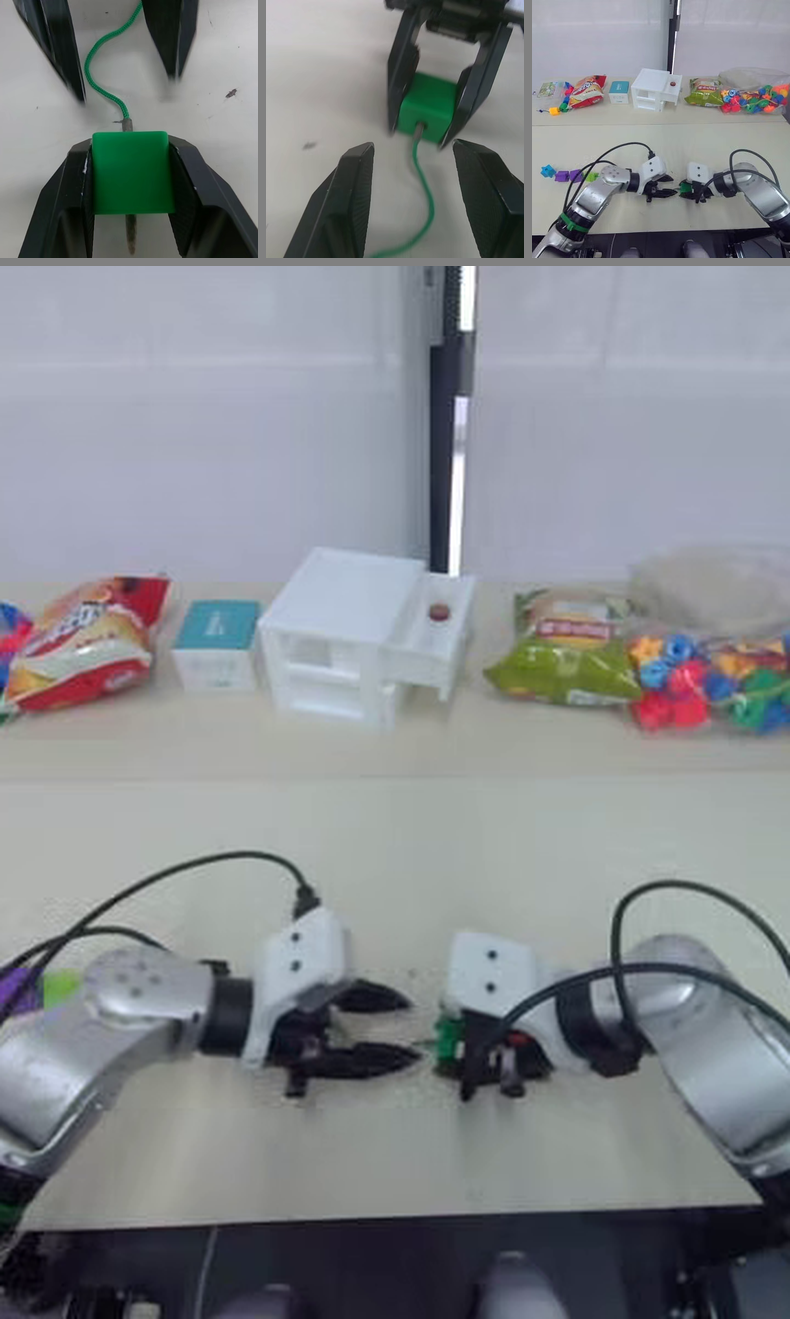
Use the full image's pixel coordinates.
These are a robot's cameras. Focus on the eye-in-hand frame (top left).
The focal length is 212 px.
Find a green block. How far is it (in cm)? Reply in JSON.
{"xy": [131, 172], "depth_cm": 7.6}
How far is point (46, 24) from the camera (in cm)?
7.9
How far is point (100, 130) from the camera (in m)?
0.103
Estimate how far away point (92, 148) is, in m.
0.080
